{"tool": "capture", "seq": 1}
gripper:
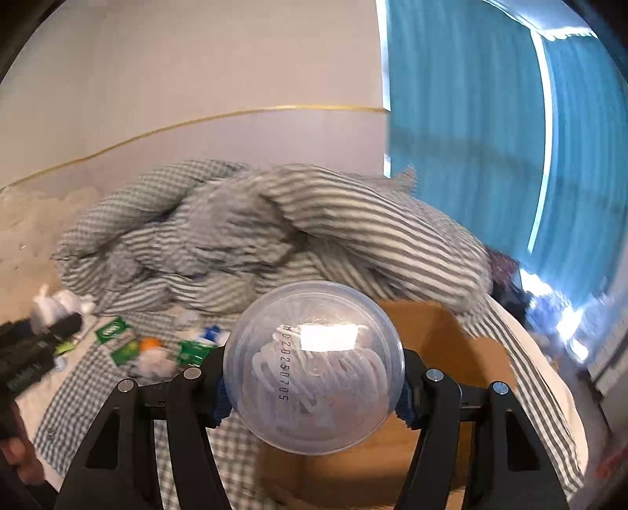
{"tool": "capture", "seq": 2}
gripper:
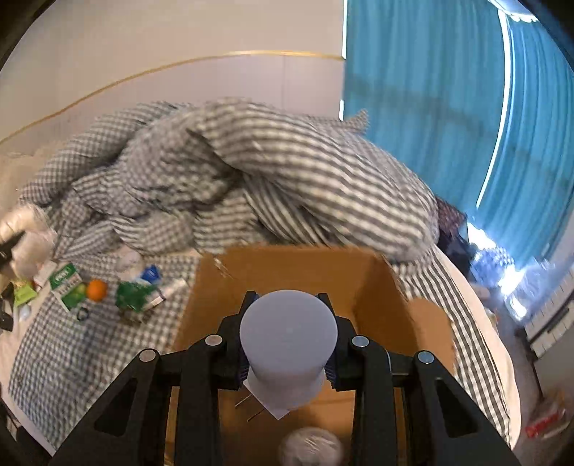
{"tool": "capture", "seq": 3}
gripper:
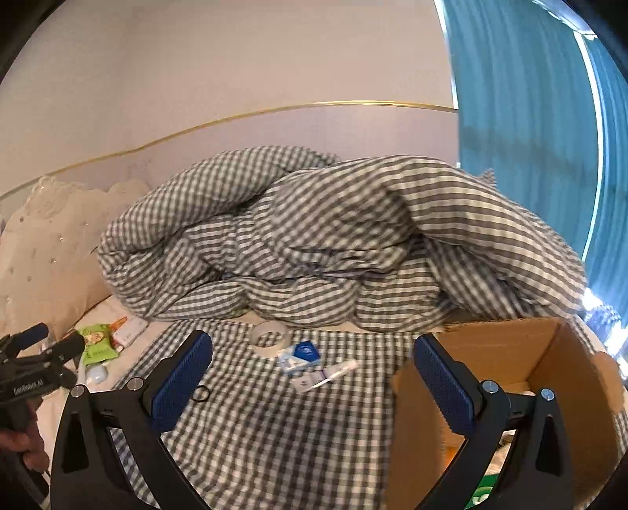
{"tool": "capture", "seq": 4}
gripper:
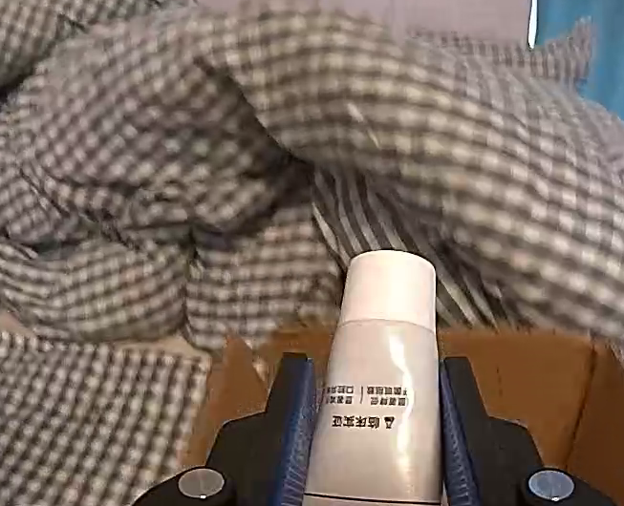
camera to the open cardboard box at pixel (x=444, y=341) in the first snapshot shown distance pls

Approximately 0.324 m

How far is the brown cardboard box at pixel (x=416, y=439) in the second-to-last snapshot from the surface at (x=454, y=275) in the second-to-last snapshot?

Approximately 0.276 m

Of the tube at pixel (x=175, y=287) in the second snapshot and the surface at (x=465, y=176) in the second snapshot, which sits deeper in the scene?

The surface at (x=465, y=176) in the second snapshot

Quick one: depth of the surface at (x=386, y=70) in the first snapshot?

Approximately 1.022 m

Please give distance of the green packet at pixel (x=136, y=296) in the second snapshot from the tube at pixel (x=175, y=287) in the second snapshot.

Approximately 0.091 m

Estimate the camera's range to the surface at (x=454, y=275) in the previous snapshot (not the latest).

Approximately 0.366 m

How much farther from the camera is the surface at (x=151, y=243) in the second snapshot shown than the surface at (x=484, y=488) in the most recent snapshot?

0.405 m

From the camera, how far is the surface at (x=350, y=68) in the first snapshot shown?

Approximately 0.992 m

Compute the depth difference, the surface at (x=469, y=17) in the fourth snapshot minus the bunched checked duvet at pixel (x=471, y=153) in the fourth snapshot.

Approximately 0.884 m

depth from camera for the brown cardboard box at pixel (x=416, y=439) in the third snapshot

Approximately 0.190 m

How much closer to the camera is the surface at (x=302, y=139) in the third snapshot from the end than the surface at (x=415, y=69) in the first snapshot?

0.706 m

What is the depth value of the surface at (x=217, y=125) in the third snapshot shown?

Approximately 1.167 m

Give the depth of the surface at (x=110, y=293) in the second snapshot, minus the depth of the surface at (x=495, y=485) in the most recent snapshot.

0.315 m

